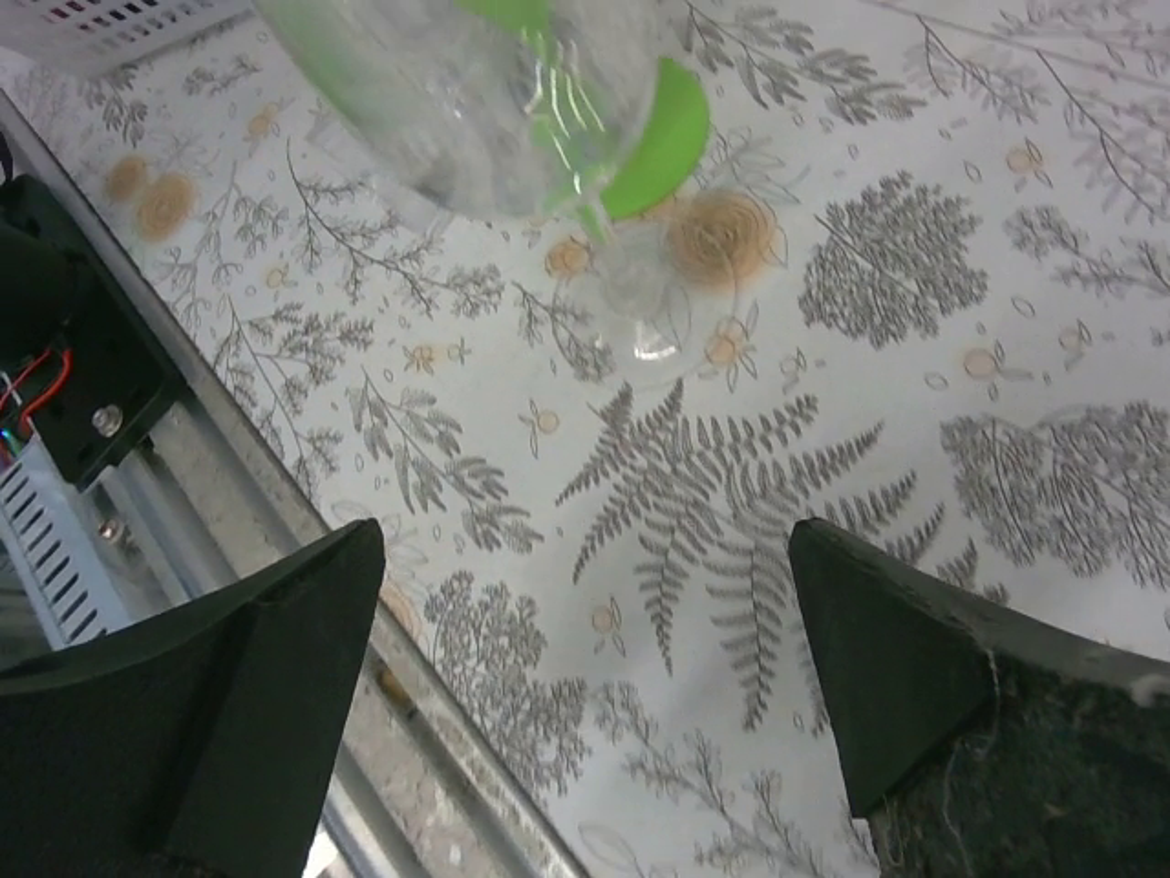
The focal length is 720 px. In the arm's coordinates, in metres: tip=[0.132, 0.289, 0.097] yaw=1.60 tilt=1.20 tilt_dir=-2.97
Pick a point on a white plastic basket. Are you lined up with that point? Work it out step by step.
White plastic basket: at (86, 37)
Where the gripper would land, going straight down: (684, 583)
Offset right in the picture ≈ -0.301 m
Offset up in the picture ≈ 0.290 m
Picture right, in the arm's axes = (cos(yaw), sin(yaw)) = (cos(1.60), sin(1.60)) = (-0.029, 1.000)
Picture up, in the arm's axes = (-sin(yaw), cos(yaw)) = (-1.000, -0.029)
Move = offset right × picture right + offset up × picture up = -0.301 × (-0.029, 1.000) + 0.290 × (-1.000, -0.029) = (-0.281, -0.309) m
New position = tip + move = (0.132, 0.289) + (-0.281, -0.309) = (-0.149, -0.020) m
Distance to move = √((-0.281)² + (-0.309)²) = 0.418 m
Lined up (within 0.02 m)? 0.418 ≥ 0.02, so no
